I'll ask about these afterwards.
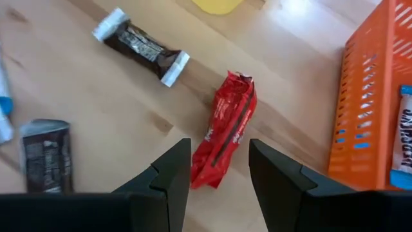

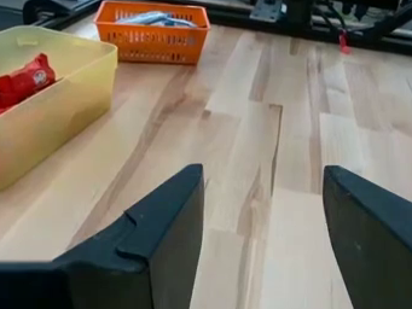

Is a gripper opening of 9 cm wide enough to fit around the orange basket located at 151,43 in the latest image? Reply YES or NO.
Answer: NO
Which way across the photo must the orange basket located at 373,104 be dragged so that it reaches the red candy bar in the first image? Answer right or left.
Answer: left
